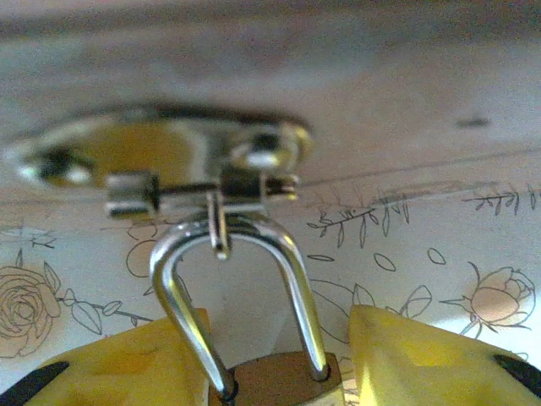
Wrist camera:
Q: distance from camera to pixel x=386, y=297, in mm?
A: roughly 96 mm
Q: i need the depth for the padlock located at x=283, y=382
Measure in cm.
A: roughly 8.3 cm
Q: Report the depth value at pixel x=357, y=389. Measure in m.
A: roughly 0.088 m
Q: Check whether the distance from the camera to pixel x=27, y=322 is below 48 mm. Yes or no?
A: no
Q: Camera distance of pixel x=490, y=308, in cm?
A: roughly 9.5 cm
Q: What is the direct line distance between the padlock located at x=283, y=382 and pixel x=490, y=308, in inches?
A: roughly 2.5 in
